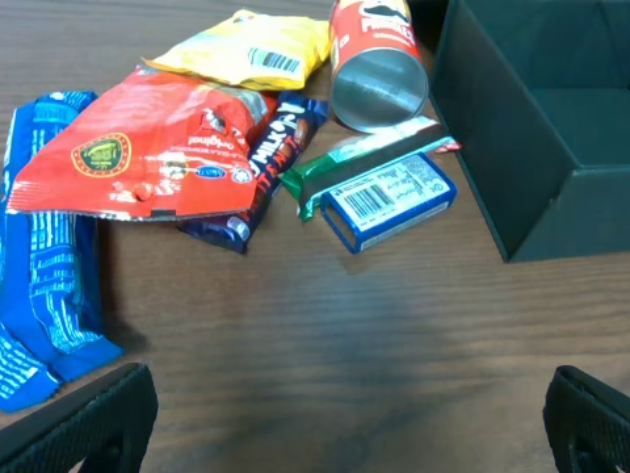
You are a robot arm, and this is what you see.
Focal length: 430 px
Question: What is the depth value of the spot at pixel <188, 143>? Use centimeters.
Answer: 23.0 centimeters

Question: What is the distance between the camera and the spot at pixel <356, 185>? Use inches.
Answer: 10.1 inches

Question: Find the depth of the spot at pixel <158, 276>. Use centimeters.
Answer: 24.0 centimeters

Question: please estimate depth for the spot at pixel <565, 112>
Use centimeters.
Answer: 34.7 centimeters

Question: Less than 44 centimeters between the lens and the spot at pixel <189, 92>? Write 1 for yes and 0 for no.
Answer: 1

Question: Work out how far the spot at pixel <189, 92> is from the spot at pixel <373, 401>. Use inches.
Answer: 8.2 inches

